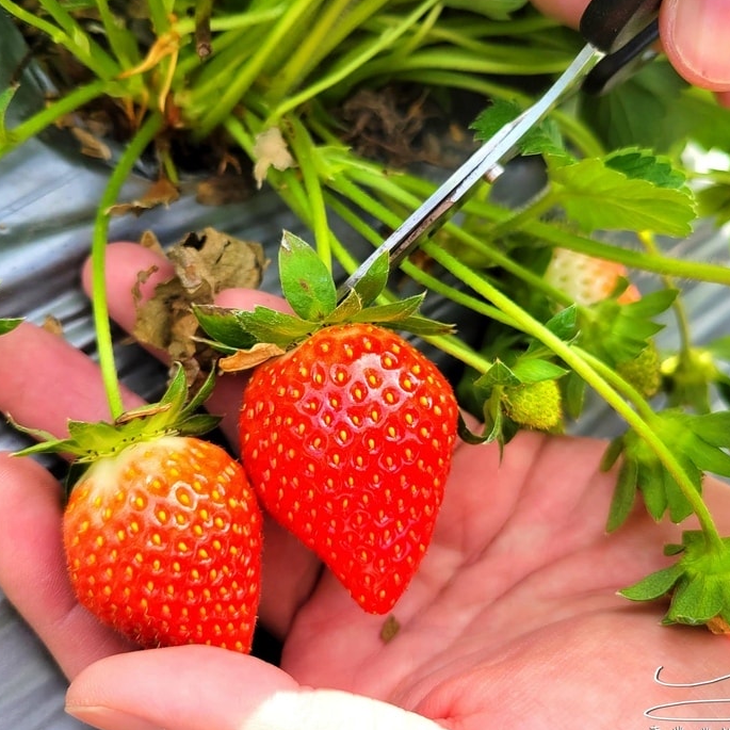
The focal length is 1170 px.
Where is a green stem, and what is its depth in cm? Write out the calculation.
Location: (99, 257)
Endpoints: (114, 418), (151, 113)
Size in the image = √((151 - 114)² + (418 - 113)²) = 307 px
True size ≈ 5.3 cm
Distance from the camera = focal length · true size / size in the image = 1170 · 5.3 / 307 = 20.2 cm
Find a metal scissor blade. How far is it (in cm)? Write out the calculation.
Location: (473, 171)
Endpoints: (342, 295), (600, 50)
Size in the image = √((600 - 342)² + (295 - 50)²) = 356 px
True size ≈ 5.8 cm
Distance from the camera = focal length · true size / size in the image = 1170 · 5.8 / 356 = 19.1 cm
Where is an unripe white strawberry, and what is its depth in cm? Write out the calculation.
Location: (586, 277)
Endpoints: (549, 265), (638, 294)
Size in the image = √((638 - 549)² + (294 - 265)²) = 94 px
True size ≈ 1.9 cm
Distance from the camera = focal length · true size / size in the image = 1170 · 1.9 / 94 = 23.6 cm
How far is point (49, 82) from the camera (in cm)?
23.2
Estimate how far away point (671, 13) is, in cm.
17.7
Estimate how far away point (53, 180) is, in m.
0.227
